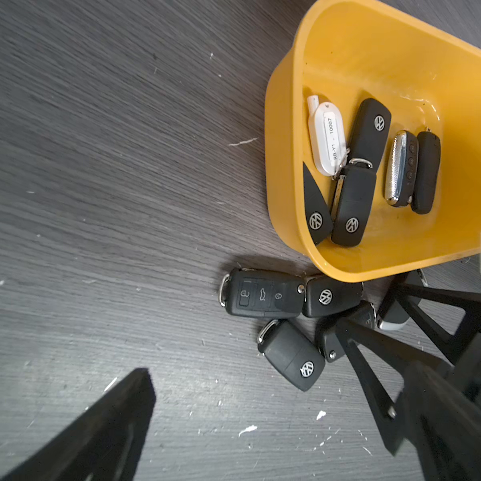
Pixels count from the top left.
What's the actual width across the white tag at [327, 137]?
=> 2.9 cm
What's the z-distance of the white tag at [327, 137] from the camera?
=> 21.0 cm
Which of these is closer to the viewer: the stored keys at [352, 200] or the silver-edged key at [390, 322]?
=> the stored keys
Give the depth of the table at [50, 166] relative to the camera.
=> 15.0 cm
